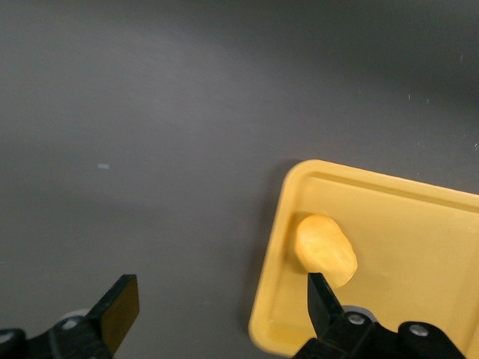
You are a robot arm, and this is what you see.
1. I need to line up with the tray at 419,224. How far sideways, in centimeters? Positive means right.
24.1
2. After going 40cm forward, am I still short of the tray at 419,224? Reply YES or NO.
NO
